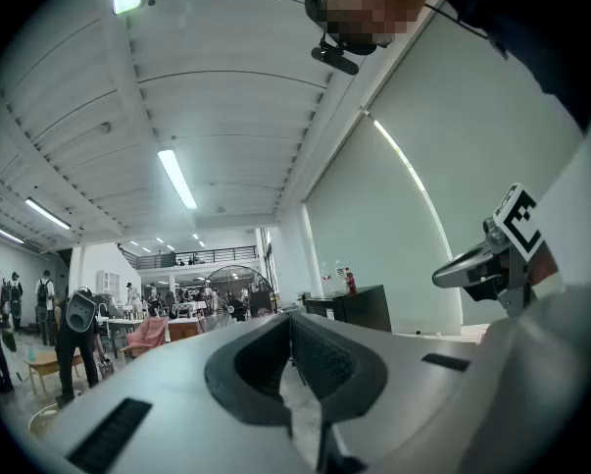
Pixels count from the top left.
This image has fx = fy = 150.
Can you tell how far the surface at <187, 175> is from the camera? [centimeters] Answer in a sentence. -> Looking through the camera, the surface at <187, 175> is about 184.6 centimeters away.
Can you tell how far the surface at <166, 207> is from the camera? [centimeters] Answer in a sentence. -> Looking through the camera, the surface at <166, 207> is about 230.8 centimeters away.
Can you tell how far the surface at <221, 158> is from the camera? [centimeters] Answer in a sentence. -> Looking through the camera, the surface at <221, 158> is about 179.4 centimeters away.
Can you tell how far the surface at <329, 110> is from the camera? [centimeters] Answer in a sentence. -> Looking through the camera, the surface at <329, 110> is about 132.9 centimeters away.
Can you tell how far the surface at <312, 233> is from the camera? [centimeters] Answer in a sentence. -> Looking through the camera, the surface at <312, 233> is about 257.3 centimeters away.
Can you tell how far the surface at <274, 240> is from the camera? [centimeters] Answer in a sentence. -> Looking through the camera, the surface at <274, 240> is about 426.9 centimeters away.
